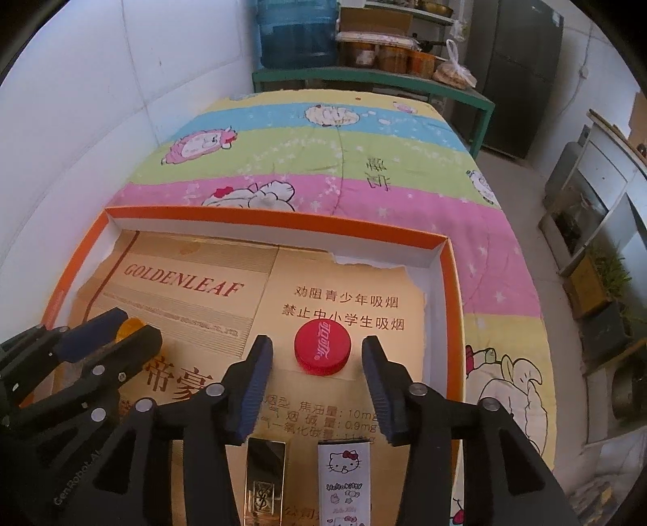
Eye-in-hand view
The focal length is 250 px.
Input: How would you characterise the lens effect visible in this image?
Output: Wide-angle, with dark rounded corners
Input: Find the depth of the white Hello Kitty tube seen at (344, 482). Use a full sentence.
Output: The camera sees the white Hello Kitty tube seen at (344, 482) at a depth of 3.4 in.
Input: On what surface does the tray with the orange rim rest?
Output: A table covered with a colourful striped cloth
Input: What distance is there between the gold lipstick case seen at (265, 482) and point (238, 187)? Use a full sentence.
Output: Measured point to point, the gold lipstick case seen at (265, 482) and point (238, 187) are 9.3 in apart.
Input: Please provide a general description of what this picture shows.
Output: Black gripper fingers reach over an orange-rimmed tray holding brown printed packaging and several small items, set on a table with a colourful striped cartoon cloth in a domestic room.
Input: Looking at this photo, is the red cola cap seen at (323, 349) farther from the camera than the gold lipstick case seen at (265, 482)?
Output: yes
